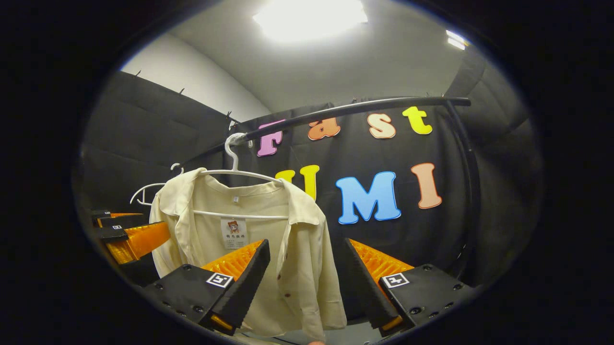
depth from camera for the rail at (360, 108)
(in cm)
Estimated at 20 cm.
depth from camera for the surface at (220, 125)
(in cm)
Estimated at 122 cm.
depth from camera for the surface at (272, 90)
(in cm)
Estimated at 245 cm.
depth from camera for the surface at (336, 281)
(in cm)
Estimated at 30 cm.
depth from camera for the surface at (284, 216)
(in cm)
Estimated at 29 cm.
depth from camera for the surface at (323, 132)
(in cm)
Estimated at 99 cm.
Looking at this photo, what's the depth of the surface at (187, 183)? (in cm)
The depth is 22 cm.
